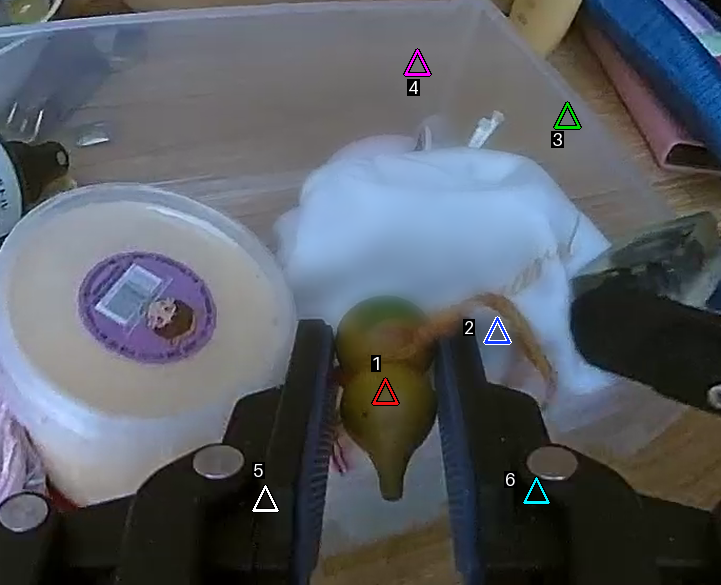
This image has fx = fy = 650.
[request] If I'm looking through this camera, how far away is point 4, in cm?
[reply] 23.7 cm
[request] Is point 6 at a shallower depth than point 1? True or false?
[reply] True
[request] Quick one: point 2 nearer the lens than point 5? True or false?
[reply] False
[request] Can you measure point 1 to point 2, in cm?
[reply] 3.1 cm
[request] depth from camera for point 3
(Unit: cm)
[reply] 19.3 cm
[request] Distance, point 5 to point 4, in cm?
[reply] 19.7 cm
